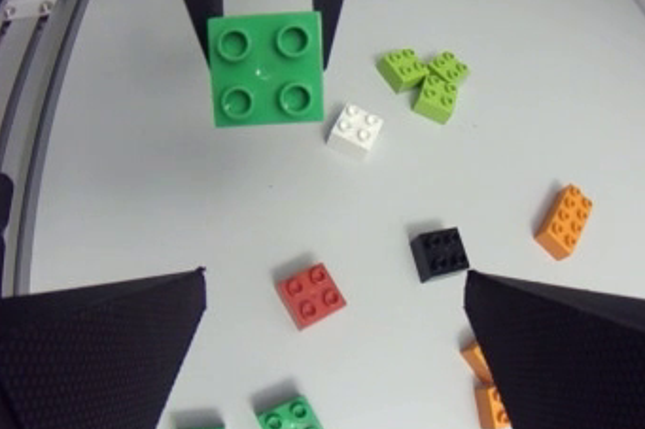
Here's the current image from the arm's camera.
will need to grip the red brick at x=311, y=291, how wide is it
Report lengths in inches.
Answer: 1.3 in.
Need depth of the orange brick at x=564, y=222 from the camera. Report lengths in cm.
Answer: 32.2 cm.
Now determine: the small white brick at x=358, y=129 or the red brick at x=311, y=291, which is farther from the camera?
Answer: The small white brick.
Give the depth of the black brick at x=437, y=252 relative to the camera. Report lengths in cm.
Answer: 28.5 cm.
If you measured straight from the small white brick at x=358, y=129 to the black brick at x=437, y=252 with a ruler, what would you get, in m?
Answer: 0.106 m.
